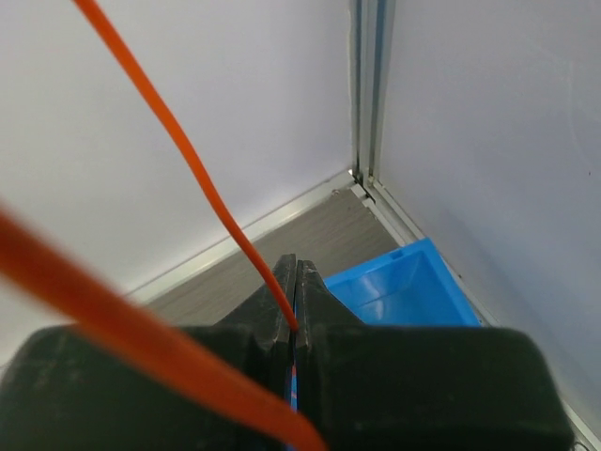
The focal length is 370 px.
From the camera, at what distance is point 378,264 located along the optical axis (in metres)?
0.354

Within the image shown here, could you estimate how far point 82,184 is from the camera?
341 mm

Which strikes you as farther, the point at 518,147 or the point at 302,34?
the point at 302,34

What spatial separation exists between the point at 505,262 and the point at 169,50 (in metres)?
0.376

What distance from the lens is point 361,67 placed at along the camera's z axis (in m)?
0.384

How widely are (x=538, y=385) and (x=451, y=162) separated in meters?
0.381

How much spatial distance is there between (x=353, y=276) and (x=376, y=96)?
0.211 metres

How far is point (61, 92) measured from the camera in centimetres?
27.2

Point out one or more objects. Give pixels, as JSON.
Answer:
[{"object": "orange strand", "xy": [188, 154]}]

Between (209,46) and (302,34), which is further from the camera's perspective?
(302,34)

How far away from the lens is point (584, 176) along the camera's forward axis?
249 millimetres

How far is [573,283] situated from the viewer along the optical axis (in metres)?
0.309

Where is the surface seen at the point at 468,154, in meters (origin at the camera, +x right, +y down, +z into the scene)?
(0.158, -0.067, 0.348)

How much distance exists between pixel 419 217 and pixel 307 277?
42.9 centimetres

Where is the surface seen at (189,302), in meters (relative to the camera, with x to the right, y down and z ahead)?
(-0.148, 0.101, 0.481)

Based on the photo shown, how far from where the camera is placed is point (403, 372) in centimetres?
3.2

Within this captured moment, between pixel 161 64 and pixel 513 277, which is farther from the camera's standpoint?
pixel 513 277

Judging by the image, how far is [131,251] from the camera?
45.0 cm
